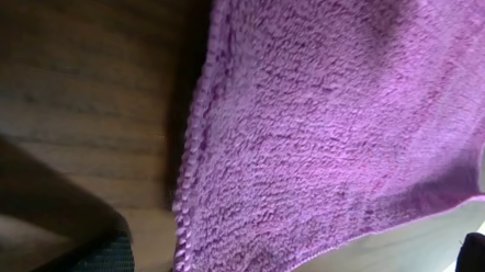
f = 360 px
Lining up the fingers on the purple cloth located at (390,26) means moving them 3.5 centimeters to the right and 4.9 centimeters up.
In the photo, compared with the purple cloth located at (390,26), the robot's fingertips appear lower.
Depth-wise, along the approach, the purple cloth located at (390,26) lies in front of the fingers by 5.4 centimeters.
